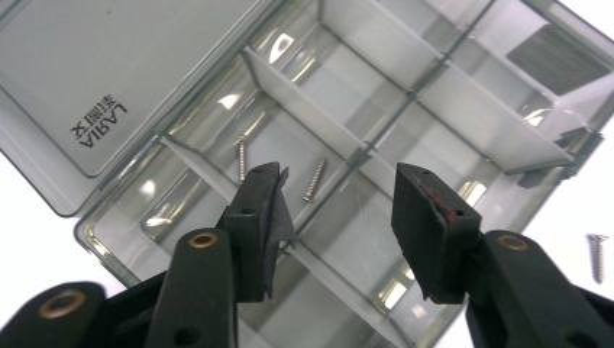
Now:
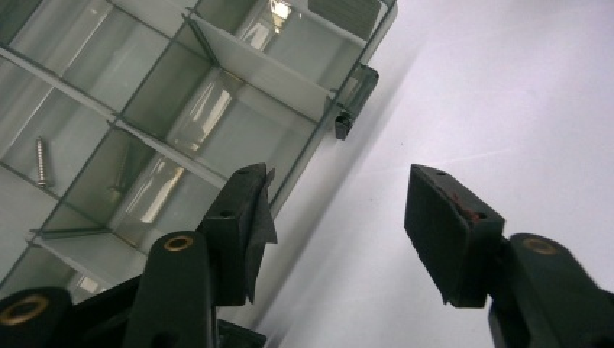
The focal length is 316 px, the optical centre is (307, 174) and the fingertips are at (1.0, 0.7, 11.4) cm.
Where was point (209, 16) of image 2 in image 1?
[458, 62]
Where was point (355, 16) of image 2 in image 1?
[564, 74]
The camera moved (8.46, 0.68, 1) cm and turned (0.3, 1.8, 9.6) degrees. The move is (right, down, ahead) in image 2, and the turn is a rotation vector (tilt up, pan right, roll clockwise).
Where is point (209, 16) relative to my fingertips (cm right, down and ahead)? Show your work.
Same point in image 1: (458, 62)
Lens distortion: small
With the camera's turn undone = (458, 62) rotated by (-0.3, -1.8, -9.6) degrees = (426, 43)
Parallax in x = 426 - 209 = 217 px
Pixels from centre = 426 - 307 = 119 px
Depth = (focal length * move right - pixels from centre * move ahead) / parallax = (316 * 8.46 - 119 * 1) / 217 = (2673.36 - 119) / 217 = 2554.36 / 217 = 11.8 cm
Right of the camera = (x - centre x) * depth / focal length = (209 - 307) * 11.8 / 316 = -3.7 cm
Down from the camera = (y - centre y) * depth / focal length = (16 - 174) * 11.8 / 316 = -5.9 cm
From the fingertips = (right, down, depth) - fingertips = (-3.7, -5.9, 11.8) - (1.0, 0.7, 11.4) = (-4.7, -6.6, 0.4) cm
Would the fingertips close on that exact spot? no
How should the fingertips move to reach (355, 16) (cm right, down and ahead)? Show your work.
Same point in image 1: (564, 74)
Lens distortion: small
With the camera's turn undone = (564, 74) rotated by (-0.3, -1.8, -9.6) degrees = (528, 39)
Parallax in x = 528 - 355 = 173 px
Pixels from centre = 528 - 307 = 221 px
Depth = (focal length * move right - pixels from centre * move ahead) / parallax = (316 * 8.46 - 221 * 1) / 173 = (2673.36 - 221) / 173 = 2452.36 / 173 = 14.2 cm
Right of the camera = (x - centre x) * depth / focal length = (355 - 307) * 14.2 / 316 = 2.2 cm
Down from the camera = (y - centre y) * depth / focal length = (16 - 174) * 14.2 / 316 = -7.1 cm
From the fingertips = (right, down, depth) - fingertips = (2.2, -7.1, 14.2) - (1.0, 0.7, 11.4) = (1.2, -7.8, 2.8) cm
Would the fingertips close on that exact spot? no
